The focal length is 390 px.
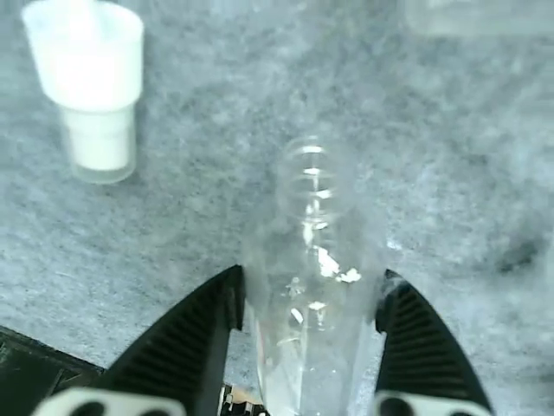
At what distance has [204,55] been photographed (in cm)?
9.7

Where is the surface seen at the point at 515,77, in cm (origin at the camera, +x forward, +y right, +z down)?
(9.3, 5.4, -3.1)

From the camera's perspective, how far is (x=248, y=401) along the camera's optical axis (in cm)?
22.6

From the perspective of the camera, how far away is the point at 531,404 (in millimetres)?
199

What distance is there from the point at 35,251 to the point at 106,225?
3.9cm

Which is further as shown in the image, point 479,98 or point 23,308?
point 23,308

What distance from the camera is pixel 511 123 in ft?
0.331

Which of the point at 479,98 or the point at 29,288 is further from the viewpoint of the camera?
the point at 29,288

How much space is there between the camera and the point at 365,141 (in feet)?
0.356

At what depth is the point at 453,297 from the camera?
0.149m

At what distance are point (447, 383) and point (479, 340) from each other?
0.322ft

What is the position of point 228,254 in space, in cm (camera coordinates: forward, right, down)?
(14.6, -2.2, 1.7)

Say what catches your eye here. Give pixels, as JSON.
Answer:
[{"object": "bottle", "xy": [316, 259]}]

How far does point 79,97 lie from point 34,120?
0.121 ft

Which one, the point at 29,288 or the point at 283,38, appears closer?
the point at 283,38

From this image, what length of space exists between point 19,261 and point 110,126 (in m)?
0.103

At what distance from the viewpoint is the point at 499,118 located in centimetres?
10.0

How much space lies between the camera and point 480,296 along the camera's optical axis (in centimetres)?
14.6
